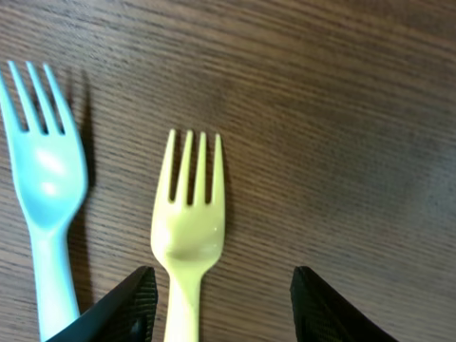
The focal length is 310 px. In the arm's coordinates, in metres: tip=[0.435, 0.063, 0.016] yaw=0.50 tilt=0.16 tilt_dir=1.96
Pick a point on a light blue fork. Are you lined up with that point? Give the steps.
Light blue fork: pixel (47, 153)
Where the gripper would land: (224, 242)
Offset right in the image ≈ -0.060 m
Offset up in the image ≈ 0.035 m
Image right, in the arm's axes = (cos(yaw), sin(yaw)) = (cos(0.50), sin(0.50)) = (0.878, 0.479)
Image up, in the arm's axes = (-sin(yaw), cos(yaw)) = (-0.479, 0.878)
Move = offset right × image right + offset up × image up = -0.060 × (0.878, 0.479) + 0.035 × (-0.479, 0.878) = (-0.069, 0.002) m
Target = tip + move = (0.435, 0.063) + (-0.069, 0.002) = (0.366, 0.065) m
Distance to move = √((-0.069)² + 0.002²) = 0.069 m
Lined up (within 0.02 m)? 0.069 ≥ 0.02, so no
